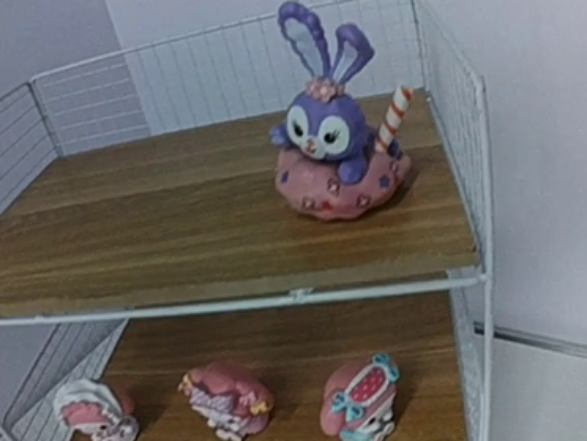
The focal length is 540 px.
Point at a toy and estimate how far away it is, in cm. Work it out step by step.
Position in the image: (360, 392)
Endpoints: (323, 396), (393, 402)
Apparent size = sqrt((393 - 323)^2 + (402 - 396)^2) = 70 px
Physical size ≈ 4.0 cm
Depth = focal length * physical size / apparent size = 540 * 4.0 / 70 = 30.9 cm
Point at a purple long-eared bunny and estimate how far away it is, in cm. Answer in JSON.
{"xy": [324, 124], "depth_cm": 20.9}
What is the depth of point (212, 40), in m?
0.727
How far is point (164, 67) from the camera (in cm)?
81.4
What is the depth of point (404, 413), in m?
0.330
